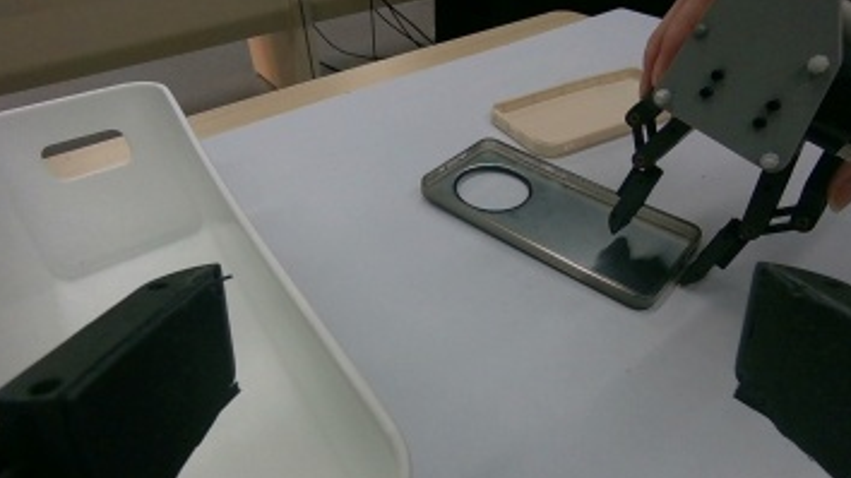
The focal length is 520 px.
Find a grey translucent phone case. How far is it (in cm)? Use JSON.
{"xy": [558, 217], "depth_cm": 33.9}
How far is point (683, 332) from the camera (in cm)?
26.6
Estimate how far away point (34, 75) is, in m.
1.37
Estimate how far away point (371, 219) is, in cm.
34.1
